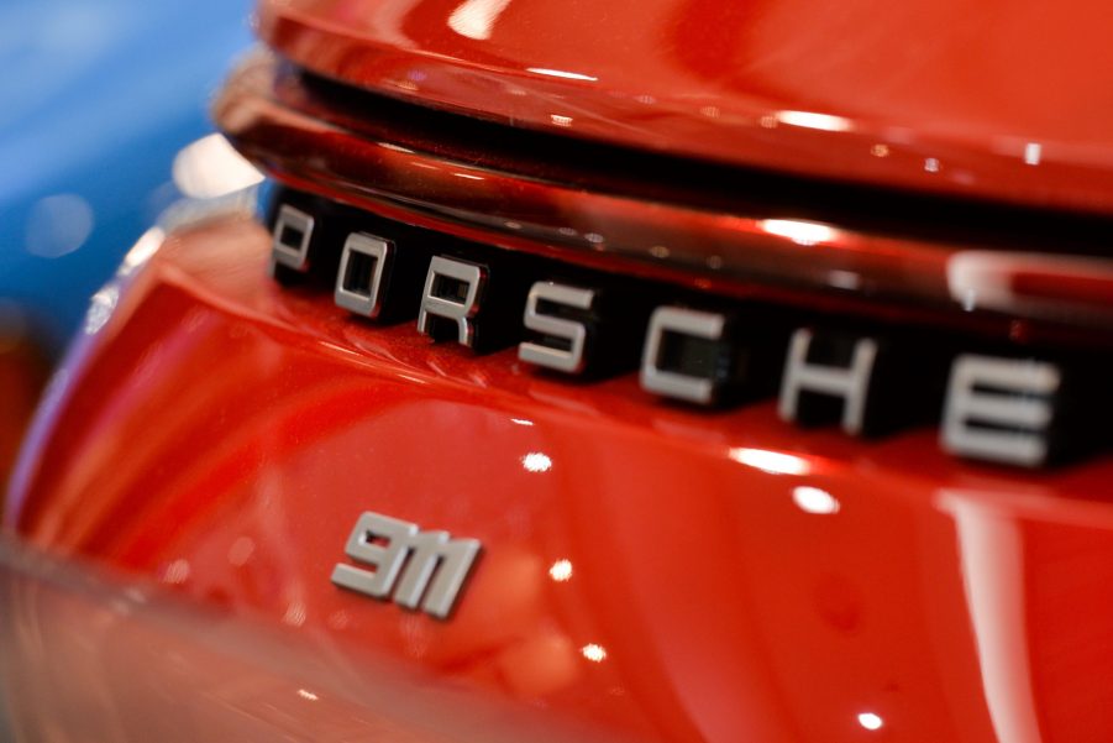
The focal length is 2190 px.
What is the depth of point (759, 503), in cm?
97.7
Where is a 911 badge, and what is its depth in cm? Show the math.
Pixel: (407, 564)
Endpoints: (345, 551), (467, 575)
Span in pixels = sqrt((467 - 345)**2 + (575 - 551)**2) = 124 px
True span ~ 6.0 cm
Depth = focal length * true span / span in pixels = 2190 * 6.0 / 124 = 106.0 cm
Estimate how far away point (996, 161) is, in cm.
90.3
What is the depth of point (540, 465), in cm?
103.3
